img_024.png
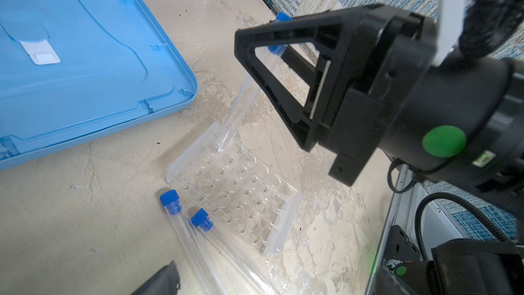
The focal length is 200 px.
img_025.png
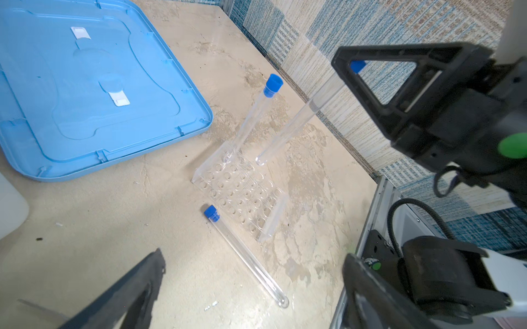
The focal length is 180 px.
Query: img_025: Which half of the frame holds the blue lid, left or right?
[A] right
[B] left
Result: [B]
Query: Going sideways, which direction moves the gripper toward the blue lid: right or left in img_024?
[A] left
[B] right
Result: [A]
